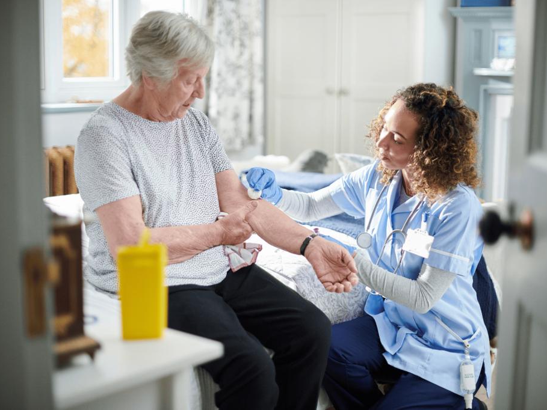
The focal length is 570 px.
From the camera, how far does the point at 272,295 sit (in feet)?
4.98

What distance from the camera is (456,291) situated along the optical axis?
163cm

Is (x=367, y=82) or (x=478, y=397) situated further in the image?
(x=367, y=82)

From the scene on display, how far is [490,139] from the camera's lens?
3821 mm

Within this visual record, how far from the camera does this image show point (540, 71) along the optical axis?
89cm

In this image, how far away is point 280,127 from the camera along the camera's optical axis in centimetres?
455

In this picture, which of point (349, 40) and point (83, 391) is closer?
point (83, 391)

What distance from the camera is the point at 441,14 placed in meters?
3.81

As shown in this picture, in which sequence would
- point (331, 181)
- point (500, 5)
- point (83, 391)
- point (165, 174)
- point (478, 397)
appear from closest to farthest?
point (83, 391) → point (165, 174) → point (478, 397) → point (331, 181) → point (500, 5)

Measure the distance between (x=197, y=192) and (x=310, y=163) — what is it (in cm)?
159

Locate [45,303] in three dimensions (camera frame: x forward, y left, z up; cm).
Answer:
(66, 26, -11)

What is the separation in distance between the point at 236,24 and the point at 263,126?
0.79 meters

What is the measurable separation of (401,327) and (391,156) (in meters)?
0.51

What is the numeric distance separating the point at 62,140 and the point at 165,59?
1935 millimetres

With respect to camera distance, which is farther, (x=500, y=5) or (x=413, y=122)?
(x=500, y=5)

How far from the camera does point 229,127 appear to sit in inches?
162

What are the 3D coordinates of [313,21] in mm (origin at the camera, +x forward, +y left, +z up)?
(4197, -291, 1348)

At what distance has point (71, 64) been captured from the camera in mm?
3380

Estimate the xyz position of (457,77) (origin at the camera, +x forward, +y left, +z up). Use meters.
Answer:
(3.88, -1.25, 0.86)

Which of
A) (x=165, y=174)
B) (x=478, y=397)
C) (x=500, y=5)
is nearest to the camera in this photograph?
(x=165, y=174)

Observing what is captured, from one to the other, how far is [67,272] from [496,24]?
357cm

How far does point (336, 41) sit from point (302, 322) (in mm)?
3080

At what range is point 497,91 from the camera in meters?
3.68
